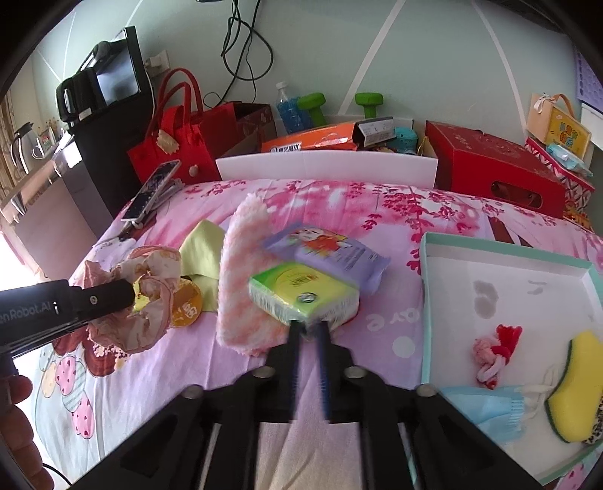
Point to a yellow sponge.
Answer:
(577, 381)

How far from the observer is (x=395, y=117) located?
502 millimetres

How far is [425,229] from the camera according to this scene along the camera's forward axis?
0.244 metres

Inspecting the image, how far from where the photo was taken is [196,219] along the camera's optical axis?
1.044 feet

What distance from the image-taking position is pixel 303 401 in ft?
0.471

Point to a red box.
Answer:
[494, 166]

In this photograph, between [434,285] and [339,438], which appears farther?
[434,285]

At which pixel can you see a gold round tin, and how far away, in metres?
(187, 307), 0.193 metres

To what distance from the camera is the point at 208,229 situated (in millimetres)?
204

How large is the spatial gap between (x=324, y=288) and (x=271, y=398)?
0.081 meters

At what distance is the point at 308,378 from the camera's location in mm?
155

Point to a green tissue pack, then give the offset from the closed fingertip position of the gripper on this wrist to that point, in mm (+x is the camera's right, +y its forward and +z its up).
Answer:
[305,292], offset (-1, 8, 21)

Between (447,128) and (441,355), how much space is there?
52.7cm

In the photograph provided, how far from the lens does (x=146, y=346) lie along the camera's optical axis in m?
0.112

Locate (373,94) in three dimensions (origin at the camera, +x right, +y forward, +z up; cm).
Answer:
(16.5, 43.4, 41.8)

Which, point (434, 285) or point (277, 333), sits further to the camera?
point (434, 285)

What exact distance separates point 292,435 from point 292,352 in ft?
0.278

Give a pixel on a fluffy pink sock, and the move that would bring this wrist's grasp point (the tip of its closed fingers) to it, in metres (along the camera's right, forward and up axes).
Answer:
[241, 279], offset (-0.052, 0.051, 0.026)

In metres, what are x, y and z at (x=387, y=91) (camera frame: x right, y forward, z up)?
(0.217, 0.454, 0.460)

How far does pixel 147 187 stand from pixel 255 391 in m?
0.478

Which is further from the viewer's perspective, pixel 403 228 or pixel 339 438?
pixel 403 228

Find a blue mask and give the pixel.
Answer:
(486, 409)

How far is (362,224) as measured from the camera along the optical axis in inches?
10.34
